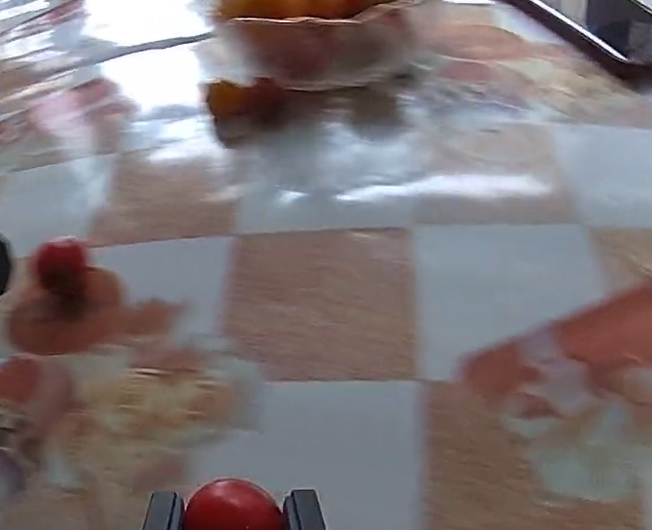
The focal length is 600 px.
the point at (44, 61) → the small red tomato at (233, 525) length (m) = 0.368
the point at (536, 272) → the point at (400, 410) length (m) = 0.071
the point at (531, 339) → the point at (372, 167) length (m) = 0.097
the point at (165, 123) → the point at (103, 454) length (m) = 0.172
